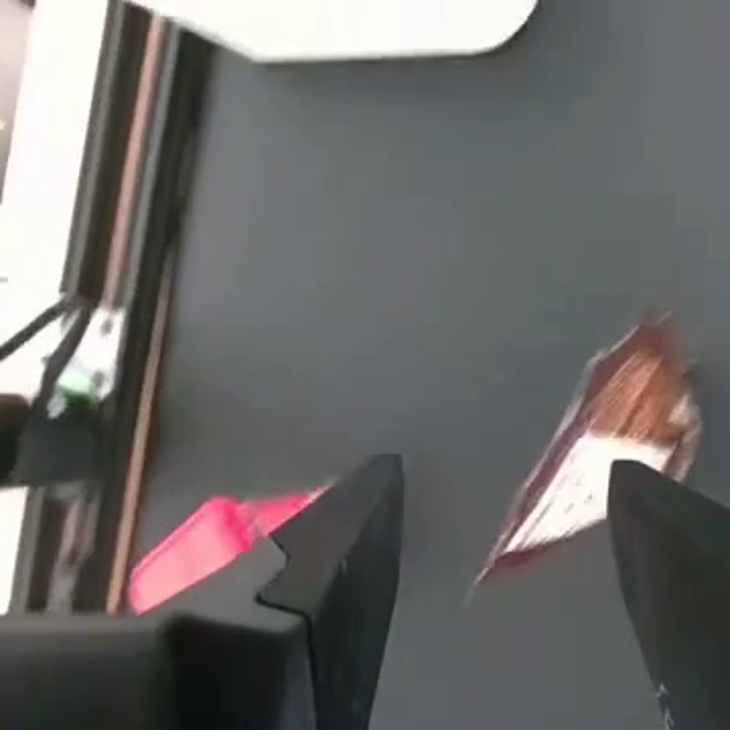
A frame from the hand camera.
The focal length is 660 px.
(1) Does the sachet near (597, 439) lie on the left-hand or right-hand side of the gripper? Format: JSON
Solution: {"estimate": "right"}
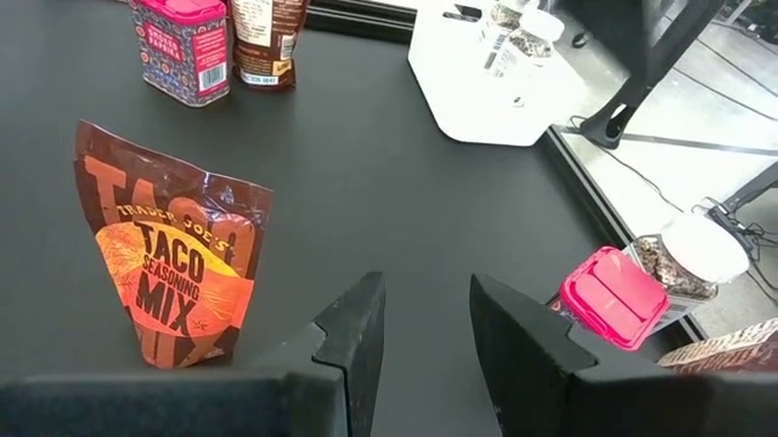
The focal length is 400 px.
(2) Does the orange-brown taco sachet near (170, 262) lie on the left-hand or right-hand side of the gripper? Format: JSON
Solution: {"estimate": "left"}
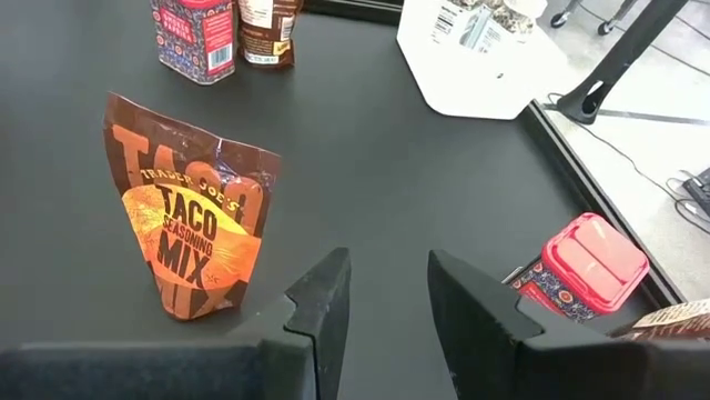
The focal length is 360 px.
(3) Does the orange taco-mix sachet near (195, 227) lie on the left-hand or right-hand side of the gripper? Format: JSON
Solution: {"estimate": "left"}
